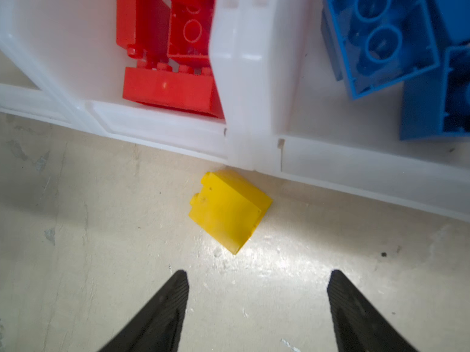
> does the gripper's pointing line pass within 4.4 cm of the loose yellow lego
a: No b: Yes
b
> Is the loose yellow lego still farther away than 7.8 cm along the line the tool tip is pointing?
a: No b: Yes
a
